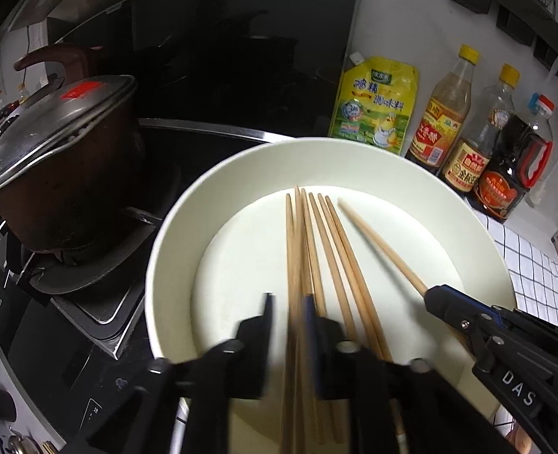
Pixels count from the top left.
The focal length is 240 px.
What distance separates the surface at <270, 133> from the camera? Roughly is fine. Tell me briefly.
Around 15 in.

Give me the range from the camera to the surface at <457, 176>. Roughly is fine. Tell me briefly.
It's about 12 in away.

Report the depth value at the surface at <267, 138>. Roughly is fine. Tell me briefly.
The camera is 15 in from the surface at <267, 138>.

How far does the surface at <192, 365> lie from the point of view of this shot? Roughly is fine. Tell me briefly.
Somewhere near 3 in.

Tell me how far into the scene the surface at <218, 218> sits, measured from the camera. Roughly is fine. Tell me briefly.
About 8 in.

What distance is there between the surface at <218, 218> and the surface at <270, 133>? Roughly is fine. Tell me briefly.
Looks like 9 in.

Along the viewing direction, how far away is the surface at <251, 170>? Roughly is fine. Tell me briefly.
Estimated at 9 in.

